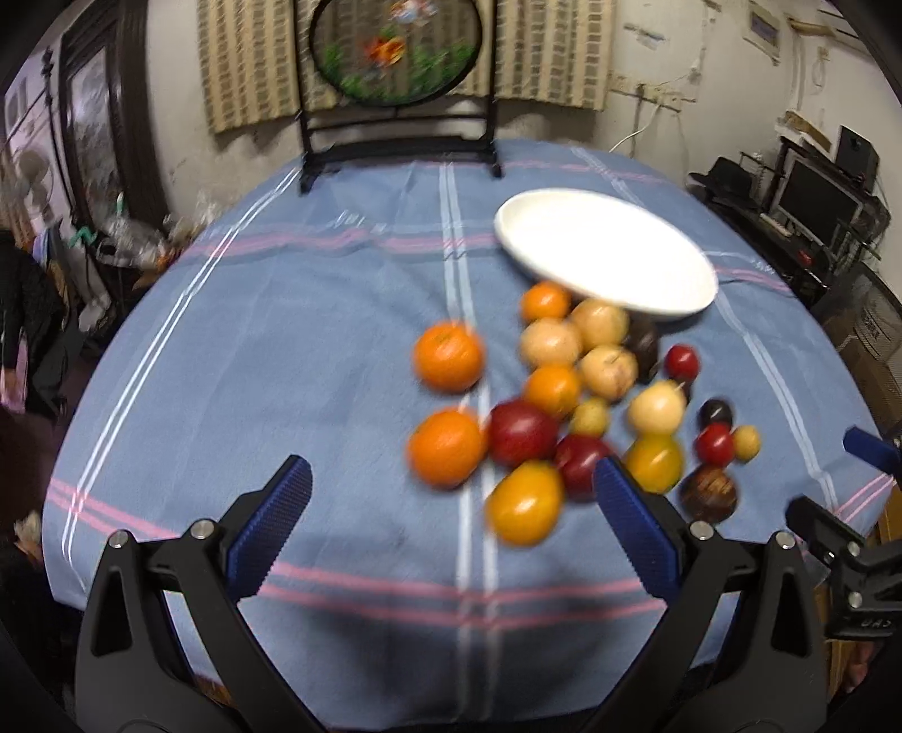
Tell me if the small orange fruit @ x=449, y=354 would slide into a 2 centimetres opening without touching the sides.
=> no
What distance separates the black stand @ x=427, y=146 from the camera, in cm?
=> 54.7
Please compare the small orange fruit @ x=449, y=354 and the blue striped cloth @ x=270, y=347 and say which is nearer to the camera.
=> small orange fruit
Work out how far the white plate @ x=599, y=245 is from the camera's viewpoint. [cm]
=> 36.9
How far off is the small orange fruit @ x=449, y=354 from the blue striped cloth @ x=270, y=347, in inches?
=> 6.1
